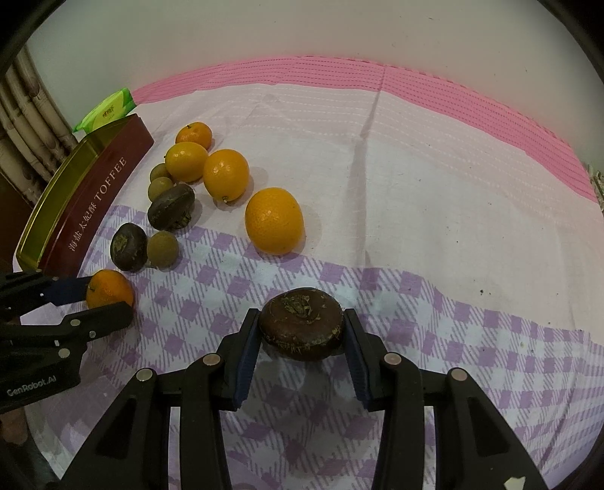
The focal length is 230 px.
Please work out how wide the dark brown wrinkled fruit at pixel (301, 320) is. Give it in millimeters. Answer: 38 mm
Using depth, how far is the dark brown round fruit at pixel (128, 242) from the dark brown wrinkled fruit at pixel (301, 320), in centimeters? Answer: 13.9 cm
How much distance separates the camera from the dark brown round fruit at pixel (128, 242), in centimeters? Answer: 13.9 cm
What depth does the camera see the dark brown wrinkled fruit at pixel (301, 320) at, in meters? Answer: 0.098 m
